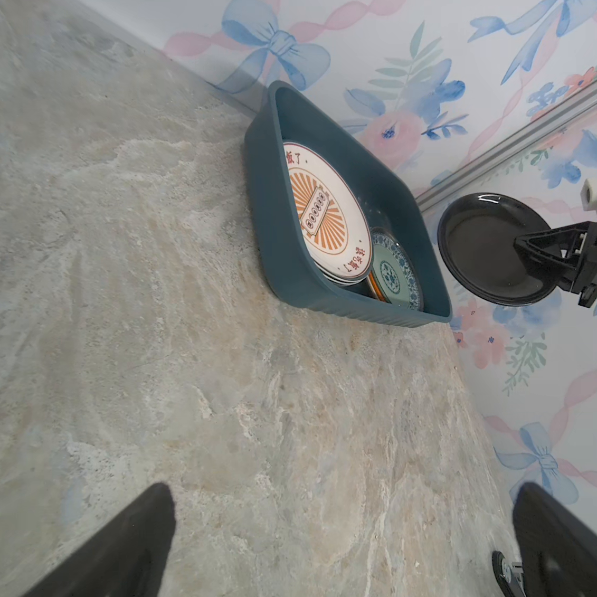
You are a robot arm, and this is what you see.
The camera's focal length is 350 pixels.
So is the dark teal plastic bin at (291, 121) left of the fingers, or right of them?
left
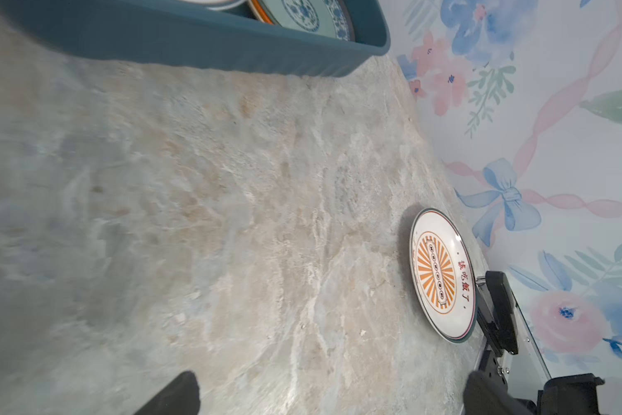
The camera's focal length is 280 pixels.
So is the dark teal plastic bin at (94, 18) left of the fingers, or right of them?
left
